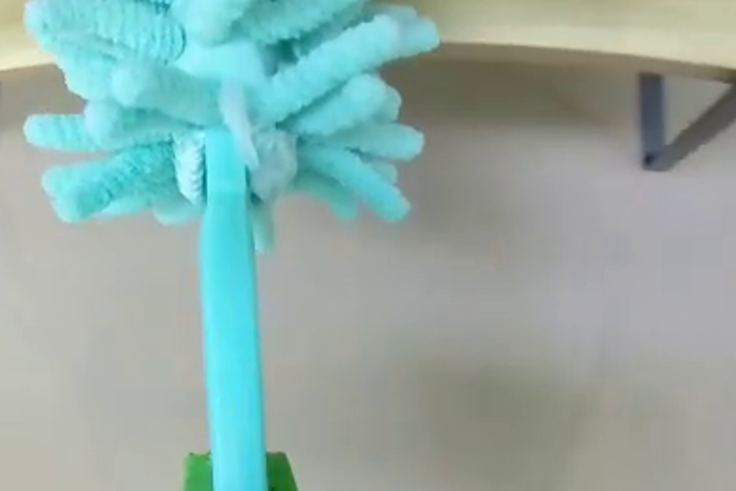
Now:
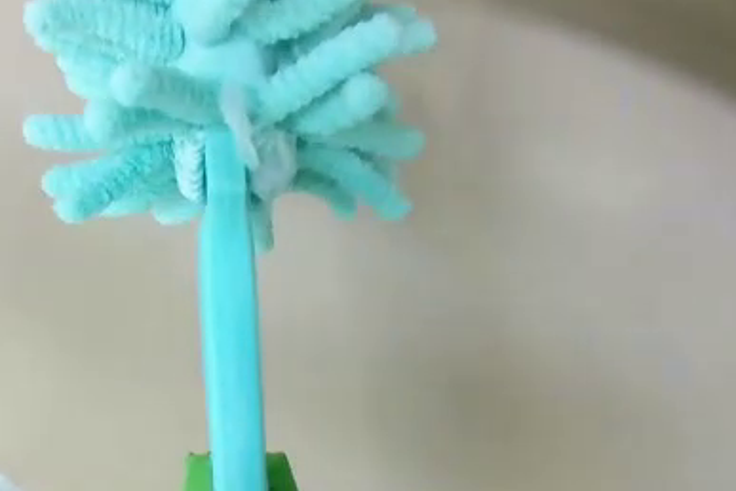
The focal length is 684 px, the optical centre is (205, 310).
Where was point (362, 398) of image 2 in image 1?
[96, 467]
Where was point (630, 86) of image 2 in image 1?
hidden
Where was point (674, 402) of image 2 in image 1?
[332, 401]
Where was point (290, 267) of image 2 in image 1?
[21, 378]
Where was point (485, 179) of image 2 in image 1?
[129, 268]
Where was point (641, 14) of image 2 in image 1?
hidden
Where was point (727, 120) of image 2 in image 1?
hidden
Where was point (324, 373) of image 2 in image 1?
[66, 454]
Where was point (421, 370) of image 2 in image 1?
[128, 432]
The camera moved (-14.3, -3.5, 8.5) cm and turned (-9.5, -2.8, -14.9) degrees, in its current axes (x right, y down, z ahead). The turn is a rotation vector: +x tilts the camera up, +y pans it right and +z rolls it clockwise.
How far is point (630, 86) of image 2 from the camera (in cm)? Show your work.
In image 1: hidden, so can't triangulate
Depth ≈ 26.2 cm
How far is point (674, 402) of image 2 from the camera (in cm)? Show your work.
In image 1: (332, 401)
Lens distortion: too large to triangulate
Depth ≈ 26.5 cm
